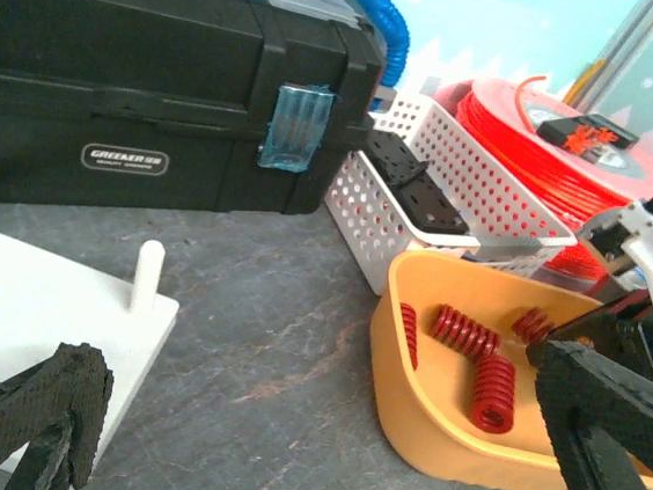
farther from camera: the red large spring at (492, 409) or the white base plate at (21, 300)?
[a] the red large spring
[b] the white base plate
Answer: [a] the red large spring
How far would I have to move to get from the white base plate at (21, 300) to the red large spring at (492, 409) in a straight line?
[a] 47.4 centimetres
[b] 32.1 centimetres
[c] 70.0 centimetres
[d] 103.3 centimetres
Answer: [b] 32.1 centimetres
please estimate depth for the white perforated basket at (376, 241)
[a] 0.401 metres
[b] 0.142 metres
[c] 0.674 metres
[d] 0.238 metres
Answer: [a] 0.401 metres
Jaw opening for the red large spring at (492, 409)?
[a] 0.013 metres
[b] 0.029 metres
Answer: [b] 0.029 metres
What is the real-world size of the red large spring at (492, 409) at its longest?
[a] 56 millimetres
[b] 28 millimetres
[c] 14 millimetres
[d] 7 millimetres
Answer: [a] 56 millimetres
